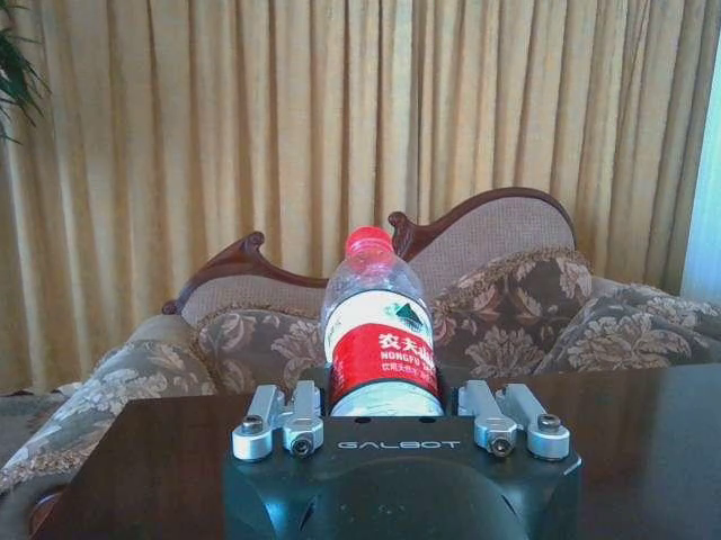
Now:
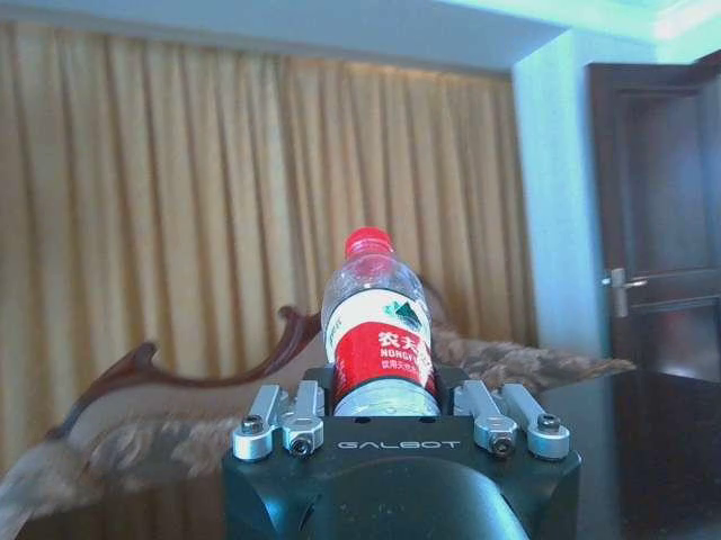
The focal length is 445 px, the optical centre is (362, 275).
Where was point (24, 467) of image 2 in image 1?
[143, 333]
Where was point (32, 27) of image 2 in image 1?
out of view
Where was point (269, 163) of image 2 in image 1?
[395, 48]
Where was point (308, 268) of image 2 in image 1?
[423, 174]
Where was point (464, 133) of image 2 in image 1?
[639, 22]
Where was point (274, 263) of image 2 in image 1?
[387, 165]
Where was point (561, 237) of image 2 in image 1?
out of view
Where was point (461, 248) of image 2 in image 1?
[603, 169]
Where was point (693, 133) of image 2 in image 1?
out of view
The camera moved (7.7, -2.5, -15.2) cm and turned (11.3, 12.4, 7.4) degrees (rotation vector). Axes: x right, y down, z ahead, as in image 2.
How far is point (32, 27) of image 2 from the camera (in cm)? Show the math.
Same point in image 1: out of view, so can't triangulate
Depth by eye ≈ 203.6 cm
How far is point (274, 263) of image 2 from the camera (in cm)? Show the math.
Same point in image 1: (387, 165)
Lens distortion: small
Without the rotation = (387, 165) rotated by (-11.3, -12.4, -7.4) degrees = (282, 258)
Parallax in x = 282 - 274 = 8 px, too small to triangulate
Depth by eye ≈ 241.8 cm
